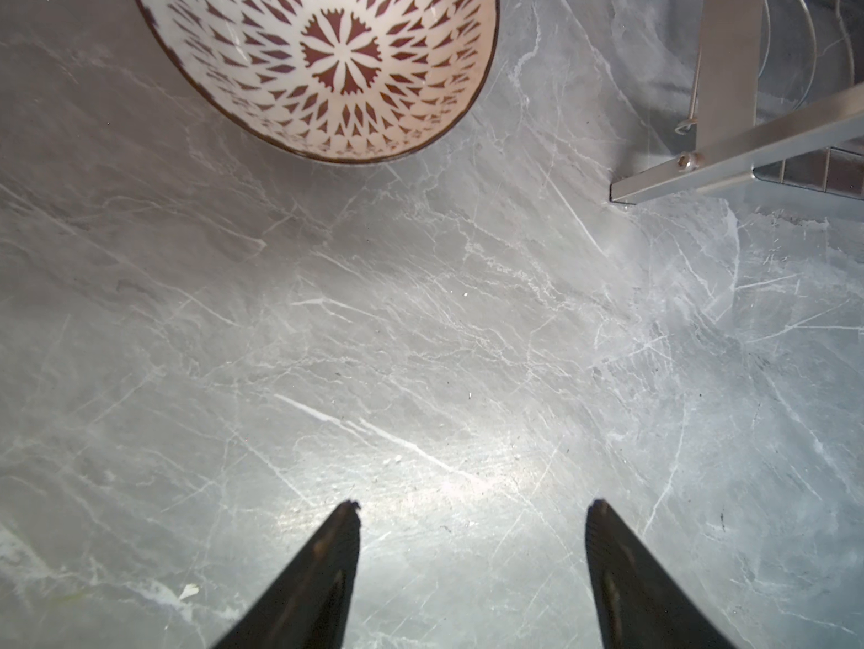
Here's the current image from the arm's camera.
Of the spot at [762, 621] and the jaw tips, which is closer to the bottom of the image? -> the spot at [762, 621]
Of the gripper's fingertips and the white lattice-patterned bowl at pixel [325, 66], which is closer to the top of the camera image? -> the white lattice-patterned bowl at pixel [325, 66]
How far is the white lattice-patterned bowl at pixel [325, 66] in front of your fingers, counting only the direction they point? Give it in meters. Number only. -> 0.128
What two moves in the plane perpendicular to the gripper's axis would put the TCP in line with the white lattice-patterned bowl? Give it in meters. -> left: 0.065 and up: 0.105
